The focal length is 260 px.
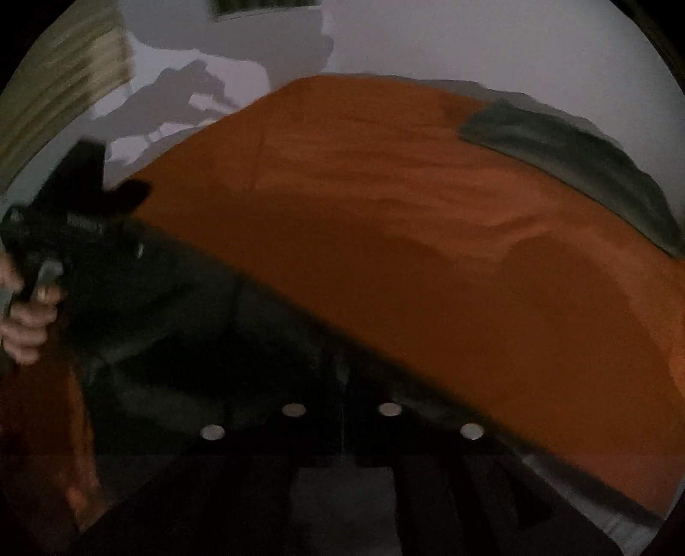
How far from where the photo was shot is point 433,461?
0.206ft

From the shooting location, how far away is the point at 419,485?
0.054 m

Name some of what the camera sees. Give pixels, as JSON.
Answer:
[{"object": "striped curtain", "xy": [64, 87]}, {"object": "folded grey-green cloth", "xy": [577, 159]}, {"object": "orange sheet", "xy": [428, 235]}]

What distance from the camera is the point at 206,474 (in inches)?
2.10

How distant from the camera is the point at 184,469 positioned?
52 millimetres

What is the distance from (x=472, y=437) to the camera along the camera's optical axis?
2.75 inches

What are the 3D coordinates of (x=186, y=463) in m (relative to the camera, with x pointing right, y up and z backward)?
(-0.045, -0.051, -0.055)

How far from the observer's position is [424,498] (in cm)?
4.9

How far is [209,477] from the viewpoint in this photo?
53mm

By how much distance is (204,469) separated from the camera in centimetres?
5.5
